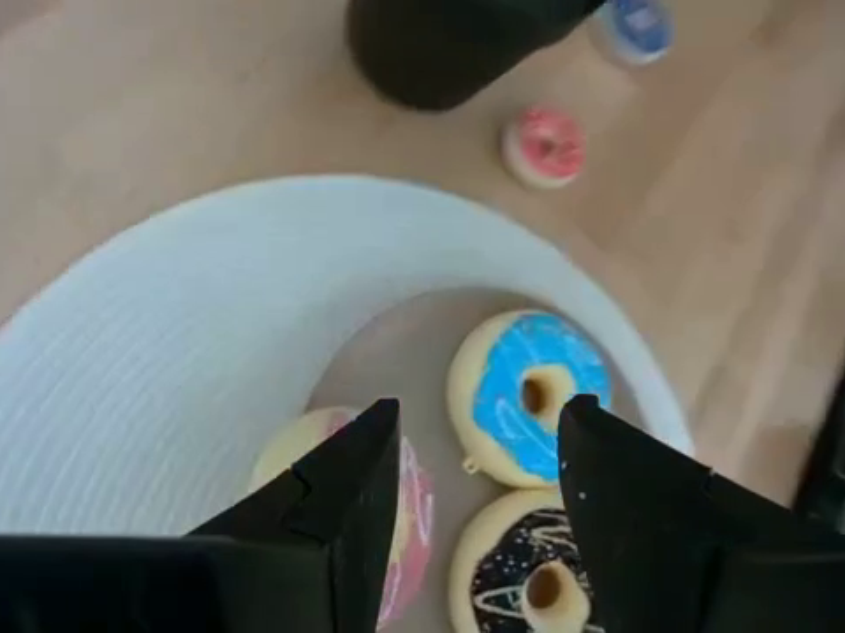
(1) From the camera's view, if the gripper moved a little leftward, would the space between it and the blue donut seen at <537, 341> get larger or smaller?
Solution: Larger.
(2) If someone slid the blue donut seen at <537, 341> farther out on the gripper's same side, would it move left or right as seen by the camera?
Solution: Right.
